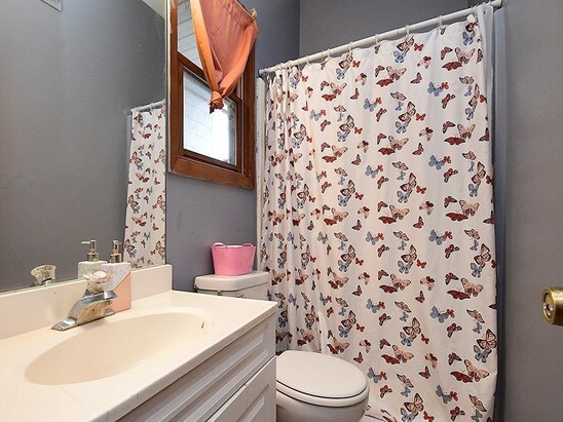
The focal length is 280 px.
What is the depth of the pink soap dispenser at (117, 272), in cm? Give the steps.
Opposite edges: (113, 240), (127, 309)
Physical size: about 19.5 cm
Apparent size = sqrt((127 - 113)^2 + (309 - 240)^2) = 70 px
Depth = focal length * physical size / apparent size = 280 * 19.5 / 70 = 78.0 cm
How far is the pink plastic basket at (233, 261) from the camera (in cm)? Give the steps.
Opposite edges: (211, 259), (254, 259)
Physical size: about 18.5 cm
Apparent size = 254 - 211 = 43 px
Depth = focal length * physical size / apparent size = 280 * 18.5 / 43 = 120.5 cm
